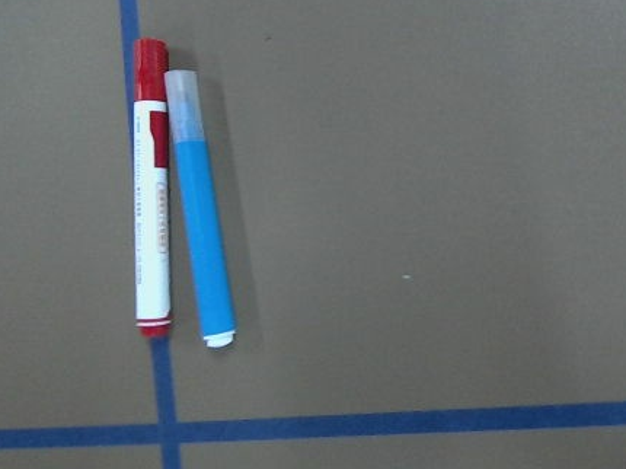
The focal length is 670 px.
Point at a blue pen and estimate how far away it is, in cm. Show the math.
Location: (197, 192)
Edges: (177, 70), (221, 346)
Span in the image = √((221 − 177)² + (346 − 70)²) = 279 px
Real span ≈ 13.3 cm
Distance from the camera = focal length × real span / span in the image = 670 × 13.3 / 279 = 31.9 cm
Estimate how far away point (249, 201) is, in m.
0.33
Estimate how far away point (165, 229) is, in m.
0.32
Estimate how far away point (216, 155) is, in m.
0.33
